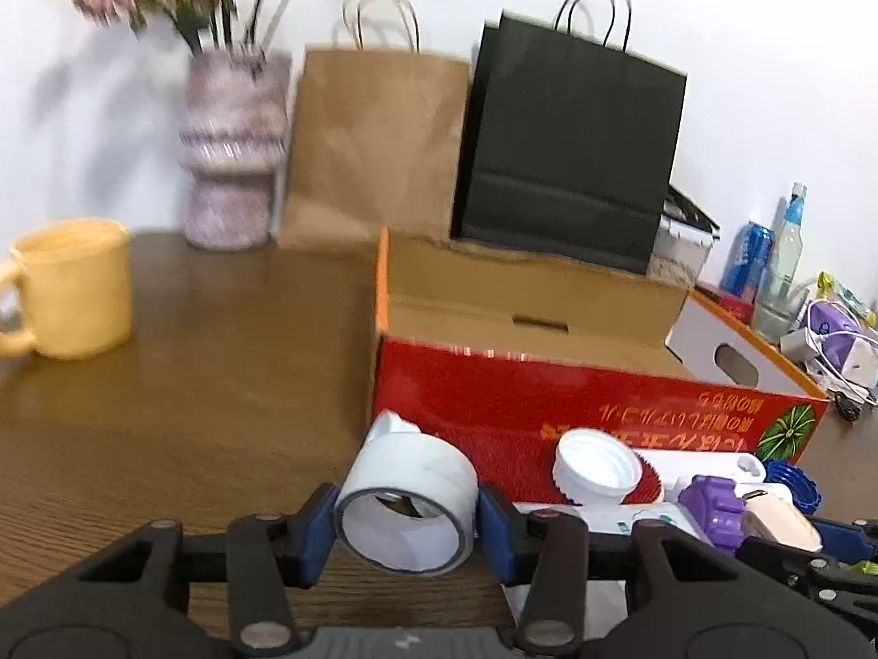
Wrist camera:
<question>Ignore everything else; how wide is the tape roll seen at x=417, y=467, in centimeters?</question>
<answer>Something like 3.8 cm.</answer>
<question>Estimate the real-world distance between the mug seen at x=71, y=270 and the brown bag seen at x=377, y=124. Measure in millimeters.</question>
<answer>Looks like 392 mm.</answer>
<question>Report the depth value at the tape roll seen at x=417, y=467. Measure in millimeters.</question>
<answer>It's about 133 mm away.</answer>
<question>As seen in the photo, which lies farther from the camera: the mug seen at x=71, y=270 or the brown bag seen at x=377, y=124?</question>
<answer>That would be the brown bag.</answer>
